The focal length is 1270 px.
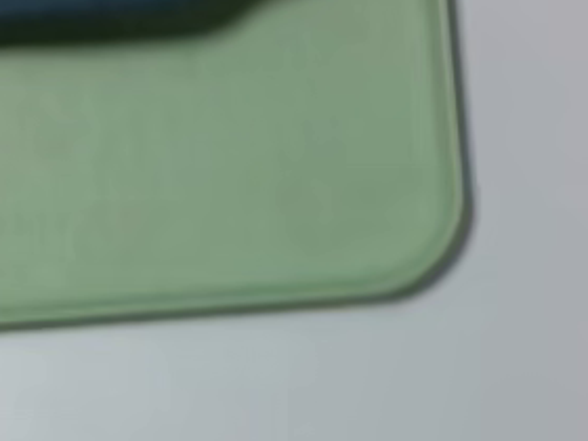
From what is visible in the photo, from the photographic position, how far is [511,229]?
1.429 feet

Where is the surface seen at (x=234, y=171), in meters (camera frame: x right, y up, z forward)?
(-0.020, 0.017, 0.436)

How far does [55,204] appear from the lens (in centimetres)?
43.4

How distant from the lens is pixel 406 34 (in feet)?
1.45

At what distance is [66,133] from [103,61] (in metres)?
0.03

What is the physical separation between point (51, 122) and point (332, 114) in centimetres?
9.7

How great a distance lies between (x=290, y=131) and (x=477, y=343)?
95 mm

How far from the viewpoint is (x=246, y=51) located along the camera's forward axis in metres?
0.44

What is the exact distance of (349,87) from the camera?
17.32 inches

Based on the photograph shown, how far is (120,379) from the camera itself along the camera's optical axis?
427 mm

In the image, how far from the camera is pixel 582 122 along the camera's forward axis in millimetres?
441

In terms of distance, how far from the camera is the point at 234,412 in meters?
0.43

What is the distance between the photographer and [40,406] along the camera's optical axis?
16.75 inches

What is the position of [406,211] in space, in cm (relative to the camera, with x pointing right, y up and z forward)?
(3.8, 0.3, 43.4)

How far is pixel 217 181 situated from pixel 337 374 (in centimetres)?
7.7

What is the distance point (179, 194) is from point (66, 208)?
3.9 cm

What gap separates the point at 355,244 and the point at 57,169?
0.10 metres

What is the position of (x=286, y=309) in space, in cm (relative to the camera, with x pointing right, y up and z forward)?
(-0.2, -3.0, 43.1)
